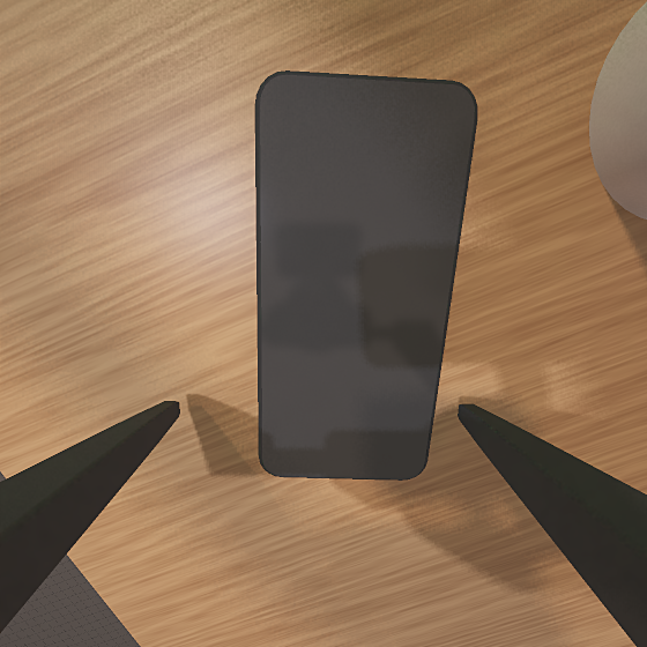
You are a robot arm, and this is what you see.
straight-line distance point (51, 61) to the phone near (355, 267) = 120 millimetres
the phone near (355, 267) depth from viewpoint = 103 millimetres
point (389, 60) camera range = 96 millimetres
